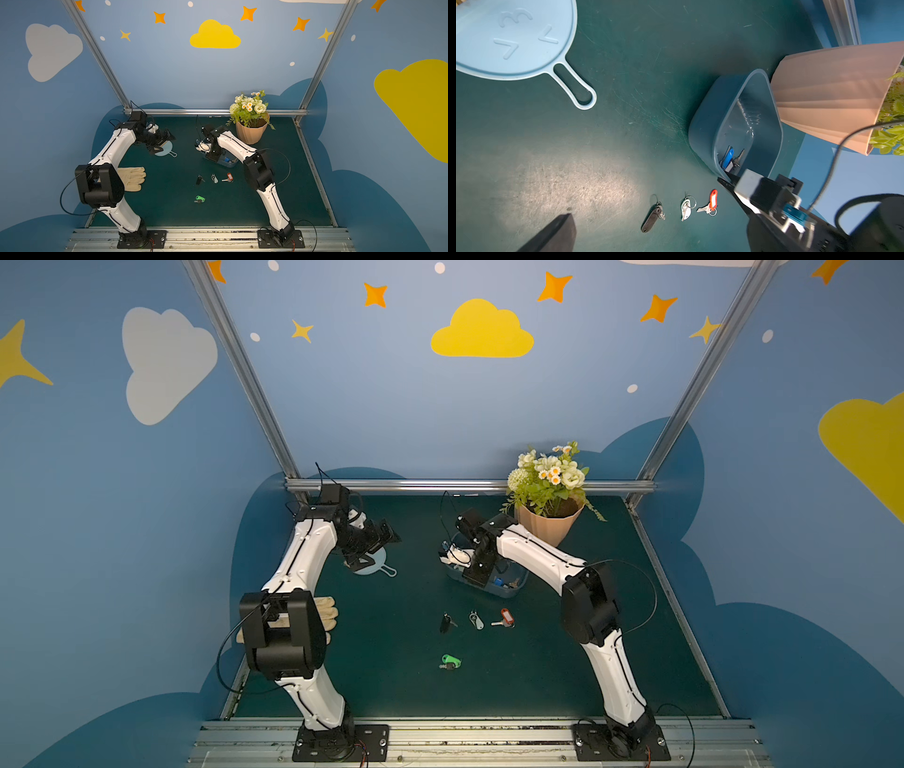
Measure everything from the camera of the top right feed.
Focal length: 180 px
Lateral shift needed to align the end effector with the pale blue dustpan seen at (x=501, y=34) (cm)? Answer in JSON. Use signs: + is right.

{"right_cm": -13.3}

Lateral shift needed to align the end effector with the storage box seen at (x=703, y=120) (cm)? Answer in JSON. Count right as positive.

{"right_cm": 6.4}

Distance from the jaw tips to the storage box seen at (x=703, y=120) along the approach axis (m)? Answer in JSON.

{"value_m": 0.181}

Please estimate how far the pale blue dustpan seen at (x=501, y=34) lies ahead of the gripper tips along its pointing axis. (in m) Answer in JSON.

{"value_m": 0.100}

